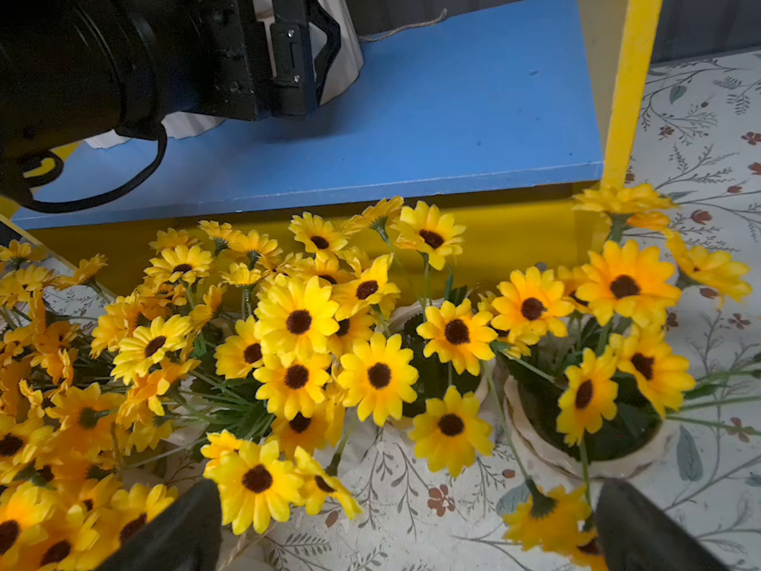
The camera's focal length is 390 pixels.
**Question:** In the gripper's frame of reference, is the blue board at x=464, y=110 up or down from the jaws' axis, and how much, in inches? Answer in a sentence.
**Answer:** It's 2.7in up in the gripper's frame.

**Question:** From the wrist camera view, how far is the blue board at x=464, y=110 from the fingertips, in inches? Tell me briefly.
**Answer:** roughly 9.2in

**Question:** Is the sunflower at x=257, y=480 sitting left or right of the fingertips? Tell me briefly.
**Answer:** Left, as far as I can tell.

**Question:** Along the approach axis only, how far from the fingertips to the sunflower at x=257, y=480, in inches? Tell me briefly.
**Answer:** 1.9in ahead.

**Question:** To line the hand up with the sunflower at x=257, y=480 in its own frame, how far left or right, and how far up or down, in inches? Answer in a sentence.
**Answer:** Shift 2.7in left and 2.2in down.

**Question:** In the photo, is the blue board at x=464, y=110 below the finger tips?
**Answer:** No.

